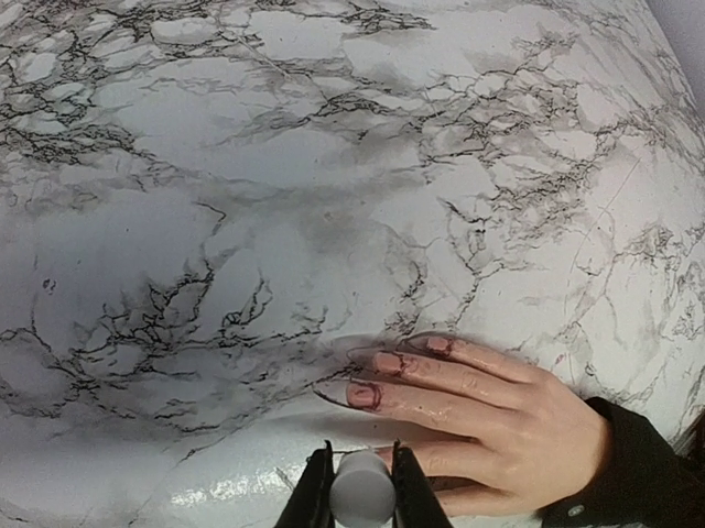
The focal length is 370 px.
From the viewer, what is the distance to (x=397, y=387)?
0.485 feet

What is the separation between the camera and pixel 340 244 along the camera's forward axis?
0.18 metres

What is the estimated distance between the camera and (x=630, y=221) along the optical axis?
259mm

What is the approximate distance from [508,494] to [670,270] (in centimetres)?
27.9

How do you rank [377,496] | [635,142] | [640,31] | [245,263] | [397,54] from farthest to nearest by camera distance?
[640,31] > [635,142] > [397,54] > [245,263] > [377,496]

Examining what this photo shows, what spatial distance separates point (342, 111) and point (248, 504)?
0.672ft

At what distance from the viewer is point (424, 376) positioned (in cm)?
16.2

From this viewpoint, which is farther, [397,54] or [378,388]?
[397,54]

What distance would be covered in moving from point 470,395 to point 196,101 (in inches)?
7.82

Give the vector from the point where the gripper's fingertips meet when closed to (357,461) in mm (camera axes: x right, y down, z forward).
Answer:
(-1, -7, -11)

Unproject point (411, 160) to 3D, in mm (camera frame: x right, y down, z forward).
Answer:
(28, -61, 196)

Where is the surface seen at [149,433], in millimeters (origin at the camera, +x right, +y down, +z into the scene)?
(-95, 74, 139)

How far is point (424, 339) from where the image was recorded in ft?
0.60

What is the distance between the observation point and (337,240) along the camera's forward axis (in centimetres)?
17.8

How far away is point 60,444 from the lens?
123 mm

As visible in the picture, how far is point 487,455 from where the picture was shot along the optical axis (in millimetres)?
156

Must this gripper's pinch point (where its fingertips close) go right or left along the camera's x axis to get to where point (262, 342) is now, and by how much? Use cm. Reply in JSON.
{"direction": "left", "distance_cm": 4.4}

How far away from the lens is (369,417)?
17.1 centimetres

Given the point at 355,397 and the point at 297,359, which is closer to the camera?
the point at 355,397

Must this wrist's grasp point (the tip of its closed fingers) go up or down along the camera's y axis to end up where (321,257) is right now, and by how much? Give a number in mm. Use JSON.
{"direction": "up", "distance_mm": 59}

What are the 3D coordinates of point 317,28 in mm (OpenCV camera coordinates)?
(-25, -146, 190)

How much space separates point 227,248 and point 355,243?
6.1cm

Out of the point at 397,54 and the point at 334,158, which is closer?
the point at 334,158

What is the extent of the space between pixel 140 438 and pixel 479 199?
218mm

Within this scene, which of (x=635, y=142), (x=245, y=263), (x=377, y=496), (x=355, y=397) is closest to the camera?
(x=377, y=496)

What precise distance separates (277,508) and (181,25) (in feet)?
0.86

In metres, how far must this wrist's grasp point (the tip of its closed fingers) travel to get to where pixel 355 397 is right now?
0.05
